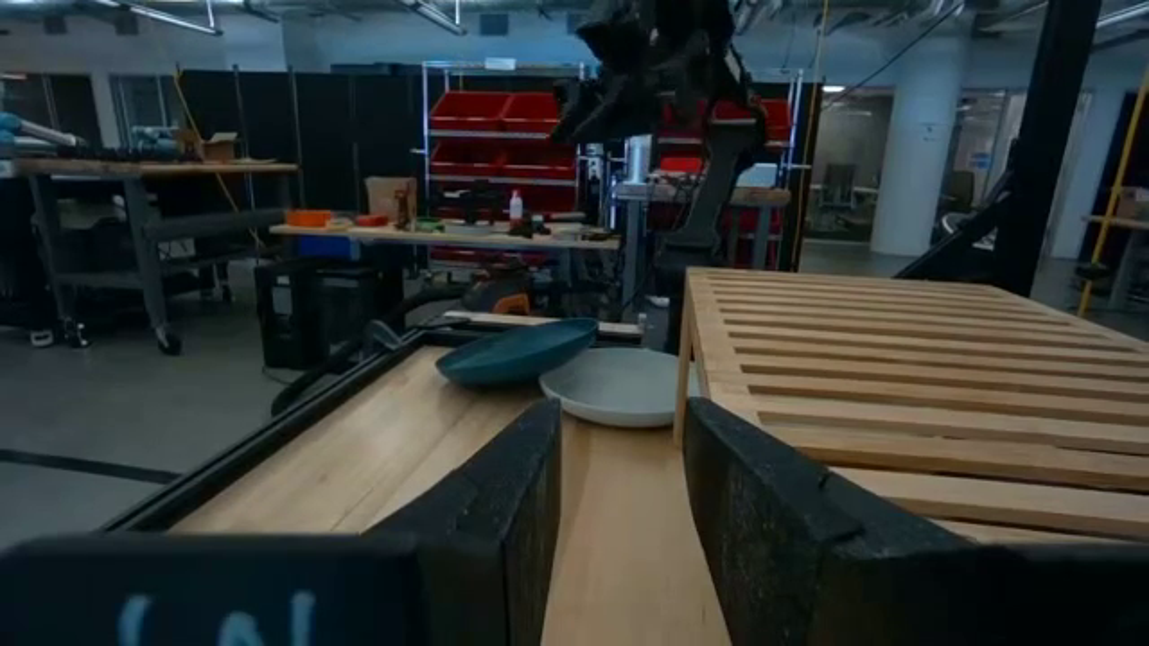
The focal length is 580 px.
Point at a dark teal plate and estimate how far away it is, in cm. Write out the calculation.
Position in the image: (508, 357)
Opposite edges: (448, 378), (595, 332)
Apparent size = √((595 - 448)² + (378 - 332)²) = 154 px
True size ≈ 17.1 cm
Depth = focal length · true size / apparent size = 580 · 17.1 / 154 = 64.4 cm
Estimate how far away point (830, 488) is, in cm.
7.0
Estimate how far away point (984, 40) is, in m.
4.655
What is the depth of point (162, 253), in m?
3.484
